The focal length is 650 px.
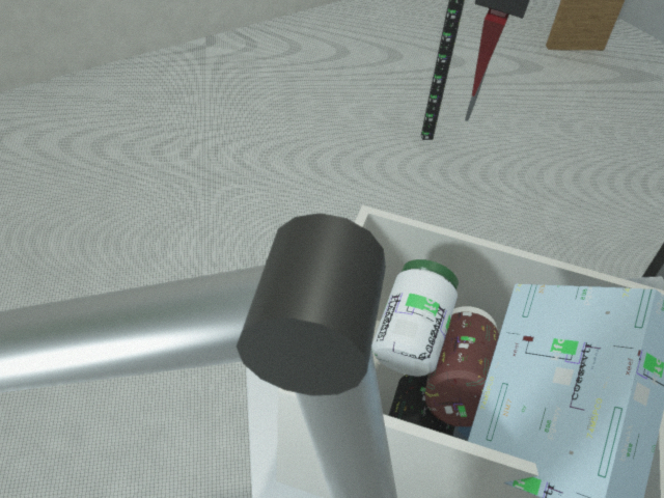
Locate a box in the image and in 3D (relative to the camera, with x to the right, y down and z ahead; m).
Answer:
[580,387], at (0.243, 0.136, 0.624)

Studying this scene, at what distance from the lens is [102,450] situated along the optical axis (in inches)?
68.00

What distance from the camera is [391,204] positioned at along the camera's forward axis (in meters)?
2.450

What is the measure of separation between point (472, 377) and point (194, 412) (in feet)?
4.105

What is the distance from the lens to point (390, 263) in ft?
2.979

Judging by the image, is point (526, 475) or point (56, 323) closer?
point (56, 323)

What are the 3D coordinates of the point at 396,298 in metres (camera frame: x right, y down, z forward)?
(0.077, 0.059, 0.771)

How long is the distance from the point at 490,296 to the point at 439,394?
0.198 meters

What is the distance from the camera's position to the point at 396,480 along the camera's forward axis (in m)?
0.722

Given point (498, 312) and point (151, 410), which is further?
point (151, 410)

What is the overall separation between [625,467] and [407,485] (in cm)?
24.3

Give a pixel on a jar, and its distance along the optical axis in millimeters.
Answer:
[416, 317], 744 millimeters

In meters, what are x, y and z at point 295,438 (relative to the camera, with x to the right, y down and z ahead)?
(-0.041, 0.211, 0.728)

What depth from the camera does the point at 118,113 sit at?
106.55 inches

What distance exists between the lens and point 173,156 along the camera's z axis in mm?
2550

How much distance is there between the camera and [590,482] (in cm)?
57.4

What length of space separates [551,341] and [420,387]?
212 mm

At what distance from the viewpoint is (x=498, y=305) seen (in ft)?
2.941
